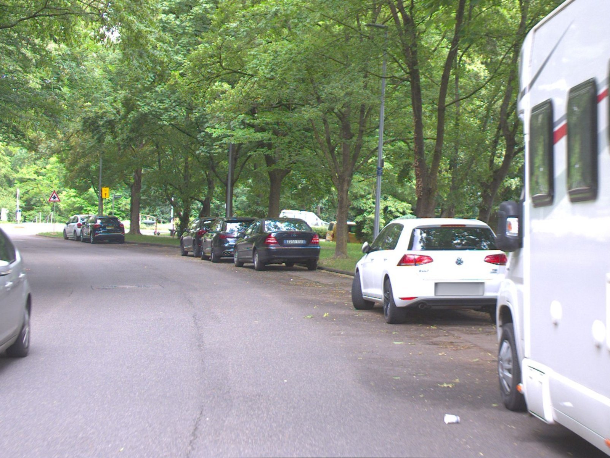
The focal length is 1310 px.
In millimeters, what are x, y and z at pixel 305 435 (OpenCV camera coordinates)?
(3, 1406, 8964)

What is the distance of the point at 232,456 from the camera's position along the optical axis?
8.15m

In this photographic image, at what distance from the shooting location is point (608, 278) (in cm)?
676

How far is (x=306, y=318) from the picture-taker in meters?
19.1

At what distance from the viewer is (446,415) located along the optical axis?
995cm

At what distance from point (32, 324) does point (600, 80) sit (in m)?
7.88

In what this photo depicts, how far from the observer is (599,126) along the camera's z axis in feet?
23.7

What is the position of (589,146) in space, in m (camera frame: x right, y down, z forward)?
(1.59, -0.46, 7.26)

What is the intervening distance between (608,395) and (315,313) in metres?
13.2

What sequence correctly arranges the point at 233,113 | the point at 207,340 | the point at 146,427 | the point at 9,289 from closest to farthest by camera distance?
the point at 146,427, the point at 9,289, the point at 207,340, the point at 233,113

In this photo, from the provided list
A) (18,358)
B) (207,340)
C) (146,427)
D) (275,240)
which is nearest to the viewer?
(146,427)

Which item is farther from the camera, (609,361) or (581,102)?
(581,102)

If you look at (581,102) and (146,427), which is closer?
(581,102)

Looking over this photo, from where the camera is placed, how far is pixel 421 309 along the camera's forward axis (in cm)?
1815

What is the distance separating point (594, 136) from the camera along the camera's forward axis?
280 inches

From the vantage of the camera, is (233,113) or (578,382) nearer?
(578,382)

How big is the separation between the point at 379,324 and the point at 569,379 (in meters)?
10.4

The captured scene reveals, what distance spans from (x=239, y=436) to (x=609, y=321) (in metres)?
3.16

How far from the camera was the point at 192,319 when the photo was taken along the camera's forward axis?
1896cm

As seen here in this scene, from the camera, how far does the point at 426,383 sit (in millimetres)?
11817

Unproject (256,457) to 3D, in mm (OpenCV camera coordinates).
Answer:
(-307, 1421, 8215)

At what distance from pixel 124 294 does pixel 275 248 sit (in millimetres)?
10061

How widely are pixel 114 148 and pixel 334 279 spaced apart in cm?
4722
